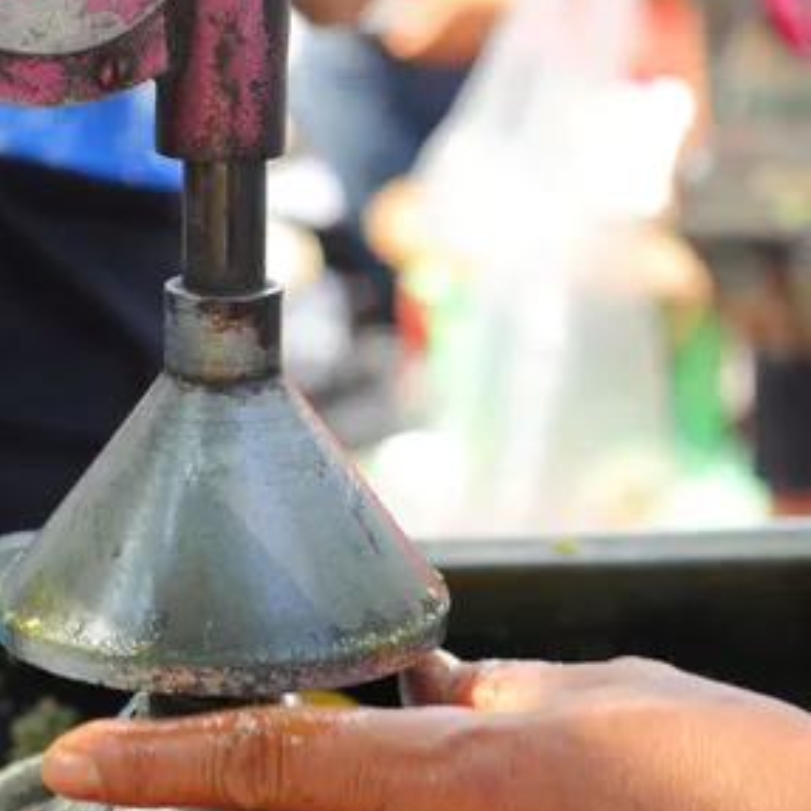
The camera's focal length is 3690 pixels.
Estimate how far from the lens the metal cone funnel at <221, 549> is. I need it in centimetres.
79.1 centimetres
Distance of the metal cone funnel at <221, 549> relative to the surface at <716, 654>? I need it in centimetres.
43.8 centimetres
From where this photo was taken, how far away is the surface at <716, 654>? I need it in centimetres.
119.6 centimetres
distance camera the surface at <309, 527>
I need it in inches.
31.5 inches
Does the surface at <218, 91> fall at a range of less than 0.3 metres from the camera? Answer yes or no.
no
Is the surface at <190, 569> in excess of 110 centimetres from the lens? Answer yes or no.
no
